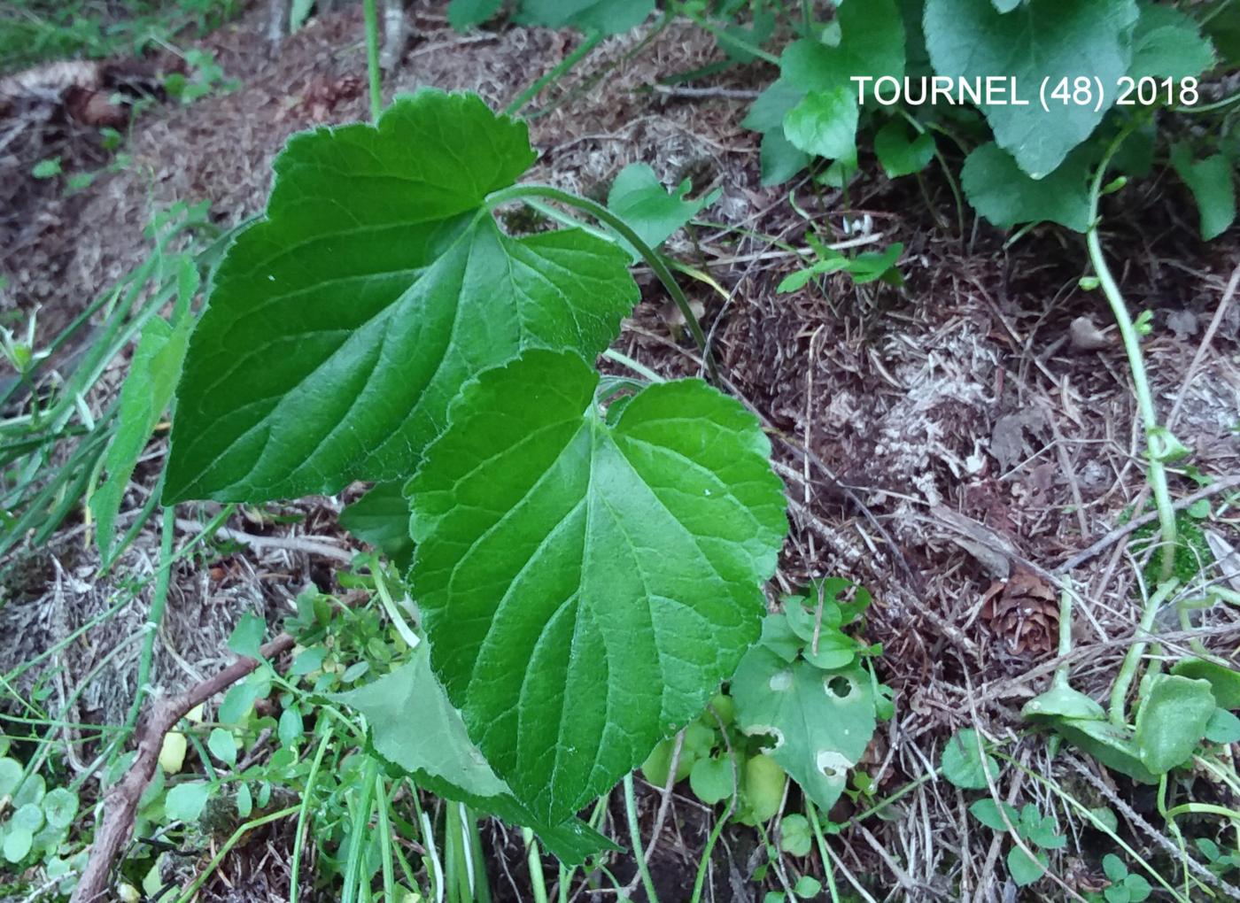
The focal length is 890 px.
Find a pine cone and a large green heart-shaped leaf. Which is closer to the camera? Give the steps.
Pine cone: at (1023, 613), depth ~ 26.6 cm
Large green heart-shaped leaf: at (377, 306), depth ~ 22.2 cm
Comparison: 22.2 < 26.6
Answer: large green heart-shaped leaf
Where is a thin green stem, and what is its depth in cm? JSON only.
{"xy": [1134, 363], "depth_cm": 27.3}
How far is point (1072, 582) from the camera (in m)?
0.265
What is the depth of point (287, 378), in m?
0.212
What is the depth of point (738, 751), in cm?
26.7
